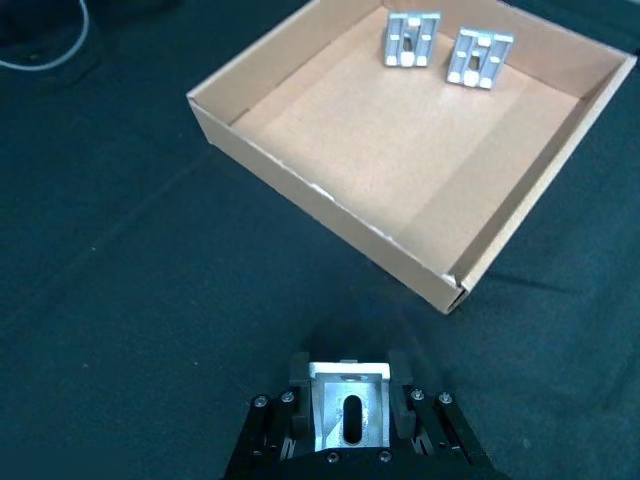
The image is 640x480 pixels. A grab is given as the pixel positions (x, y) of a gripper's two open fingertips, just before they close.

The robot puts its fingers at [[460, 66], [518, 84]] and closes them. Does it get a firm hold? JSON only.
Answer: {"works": false, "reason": "finger_hits_object"}

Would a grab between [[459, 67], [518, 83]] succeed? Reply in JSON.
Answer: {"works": false, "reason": "finger_hits_object"}

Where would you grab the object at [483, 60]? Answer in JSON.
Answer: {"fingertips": [[438, 72], [505, 70]]}

